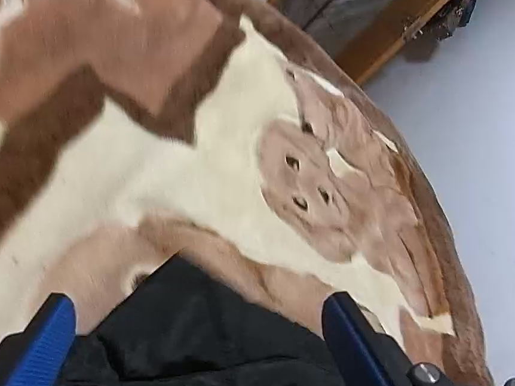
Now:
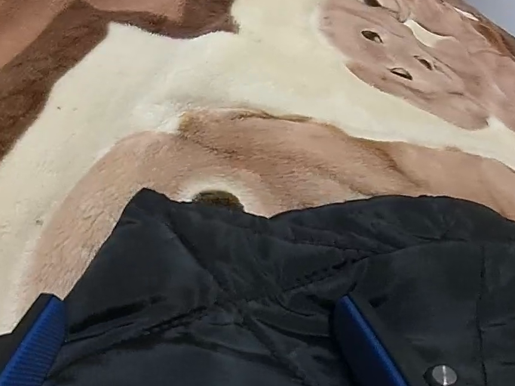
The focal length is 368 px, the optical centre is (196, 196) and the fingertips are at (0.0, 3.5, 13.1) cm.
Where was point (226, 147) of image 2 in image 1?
[163, 245]
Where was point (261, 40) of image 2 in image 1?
[209, 151]
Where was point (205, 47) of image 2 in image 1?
[168, 150]
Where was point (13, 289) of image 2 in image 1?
[26, 309]
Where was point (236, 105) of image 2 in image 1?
[177, 212]
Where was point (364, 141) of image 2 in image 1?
[249, 261]
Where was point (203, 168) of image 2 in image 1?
[146, 257]
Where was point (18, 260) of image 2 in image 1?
[28, 290]
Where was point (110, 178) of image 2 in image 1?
[93, 250]
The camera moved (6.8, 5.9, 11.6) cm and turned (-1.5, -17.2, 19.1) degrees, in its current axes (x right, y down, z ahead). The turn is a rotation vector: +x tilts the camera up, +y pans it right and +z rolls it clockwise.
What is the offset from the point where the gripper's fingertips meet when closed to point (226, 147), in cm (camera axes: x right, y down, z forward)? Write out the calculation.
Match in image 1: (163, 245)
Lens distortion: small
Without the rotation = (163, 245) rotated by (1.5, 17.2, -19.1) degrees = (289, 226)
Disparity in y = 226 - 147 = 79 px
Pixels from centre = 226 - 196 = 30 px
Depth = (focal length * move down - pixels from centre * move ahead) / disparity = (368 * 5.9 - 30 * 11.6) / 79 = (2171.2 - 348) / 79 = 1823.2 / 79 = 23.1 cm
Right of the camera = (x - centre x) * depth / focal length = (226 - 196) * 23.1 / 368 = 1.9 cm
Down from the camera = (y - centre y) * depth / focal length = (147 - 196) * 23.1 / 368 = -3.1 cm
Offset = (right, down, depth) - fingertips = (1.9, -3.1, 23.1) - (0.0, 3.5, 13.1) = (1.9, -6.6, 10.0) cm
Between the fingers? no
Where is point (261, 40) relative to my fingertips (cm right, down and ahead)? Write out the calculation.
Match in image 1: (209, 151)
Lens distortion: too large to triangulate
Estimated depth: about 31.9 cm
Right of the camera: about 6.1 cm
Down from the camera: about -14.6 cm
Offset = (right, down, depth) - fingertips = (6.1, -14.6, 31.9) - (0.0, 3.5, 13.1) = (6.1, -18.1, 18.8) cm
Between the fingers? no
